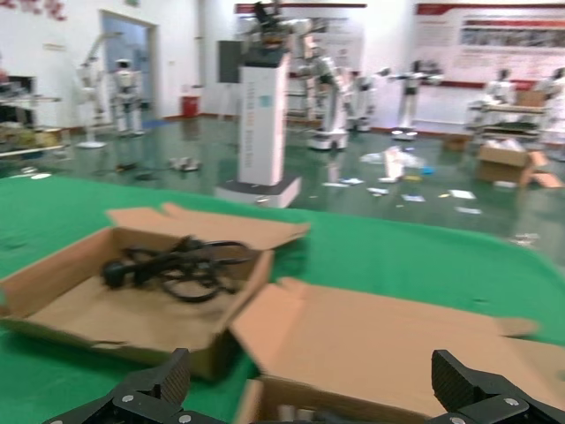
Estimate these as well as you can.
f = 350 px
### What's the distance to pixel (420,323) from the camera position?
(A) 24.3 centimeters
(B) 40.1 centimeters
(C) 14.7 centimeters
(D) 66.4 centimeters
B

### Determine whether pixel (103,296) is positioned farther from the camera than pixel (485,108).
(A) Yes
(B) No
B

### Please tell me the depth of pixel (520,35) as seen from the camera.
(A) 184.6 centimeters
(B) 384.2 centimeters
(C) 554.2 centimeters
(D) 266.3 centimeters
C

